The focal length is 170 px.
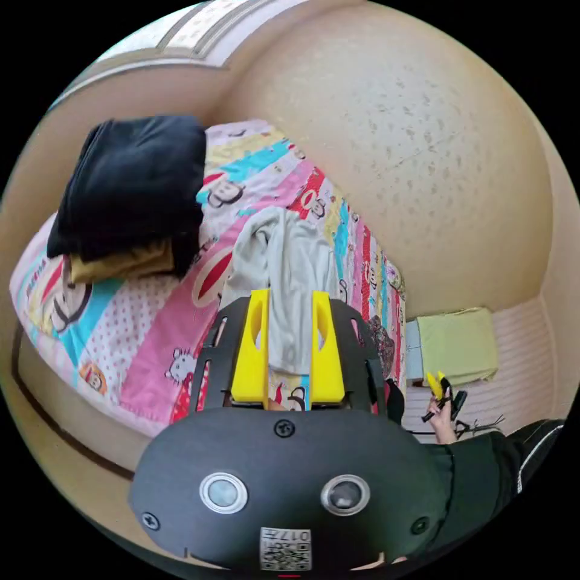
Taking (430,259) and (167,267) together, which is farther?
(430,259)

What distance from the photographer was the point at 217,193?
56.0 centimetres

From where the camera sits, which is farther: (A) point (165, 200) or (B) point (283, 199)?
(B) point (283, 199)

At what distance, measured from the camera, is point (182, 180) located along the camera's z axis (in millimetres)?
215

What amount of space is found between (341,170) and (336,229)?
671mm

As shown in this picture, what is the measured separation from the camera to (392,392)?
0.94 metres

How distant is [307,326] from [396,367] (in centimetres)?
114.7

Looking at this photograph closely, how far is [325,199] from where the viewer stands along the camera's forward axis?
116.0cm

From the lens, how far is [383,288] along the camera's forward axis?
148.1cm

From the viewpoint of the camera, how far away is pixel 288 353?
59.0cm

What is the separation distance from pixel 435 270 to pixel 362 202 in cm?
129.0

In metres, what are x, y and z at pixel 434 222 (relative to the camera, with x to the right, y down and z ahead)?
(1.429, -0.746, 1.267)

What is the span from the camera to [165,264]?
1.145ft

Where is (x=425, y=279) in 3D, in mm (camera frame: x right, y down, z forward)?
(1748, -225, 1844)

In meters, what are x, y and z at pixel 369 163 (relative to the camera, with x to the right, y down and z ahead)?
(0.655, -1.136, 1.103)

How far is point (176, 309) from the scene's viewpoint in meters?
0.39

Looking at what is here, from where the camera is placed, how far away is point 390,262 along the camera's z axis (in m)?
1.86

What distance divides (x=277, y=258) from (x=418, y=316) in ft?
9.33

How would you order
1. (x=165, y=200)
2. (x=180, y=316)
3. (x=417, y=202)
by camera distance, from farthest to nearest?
1. (x=417, y=202)
2. (x=180, y=316)
3. (x=165, y=200)

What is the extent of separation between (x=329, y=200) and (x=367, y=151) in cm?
58.6

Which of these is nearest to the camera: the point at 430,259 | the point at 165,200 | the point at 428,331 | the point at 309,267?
the point at 165,200

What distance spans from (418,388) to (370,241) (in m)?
2.39

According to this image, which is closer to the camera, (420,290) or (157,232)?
(157,232)
